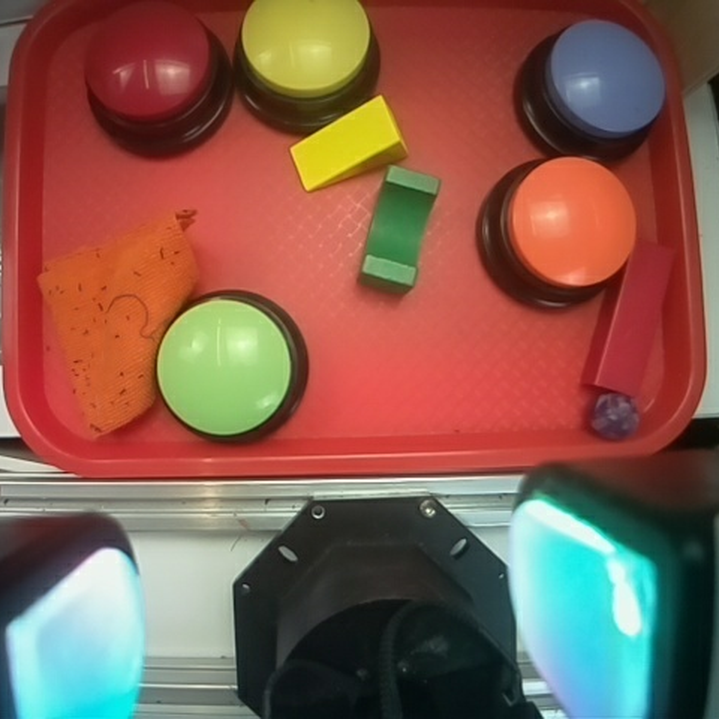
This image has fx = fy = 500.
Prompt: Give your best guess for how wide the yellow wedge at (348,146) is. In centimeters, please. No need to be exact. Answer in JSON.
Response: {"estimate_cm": 3}

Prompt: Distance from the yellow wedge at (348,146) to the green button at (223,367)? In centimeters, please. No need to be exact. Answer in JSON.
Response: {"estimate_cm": 14}

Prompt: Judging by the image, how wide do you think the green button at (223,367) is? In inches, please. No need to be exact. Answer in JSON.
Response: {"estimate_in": 3}

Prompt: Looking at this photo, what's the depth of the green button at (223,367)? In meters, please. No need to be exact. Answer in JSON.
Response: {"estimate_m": 0.25}

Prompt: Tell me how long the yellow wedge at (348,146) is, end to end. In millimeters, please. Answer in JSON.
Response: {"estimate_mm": 61}

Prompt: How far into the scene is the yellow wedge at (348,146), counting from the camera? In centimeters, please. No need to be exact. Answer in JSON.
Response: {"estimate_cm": 28}

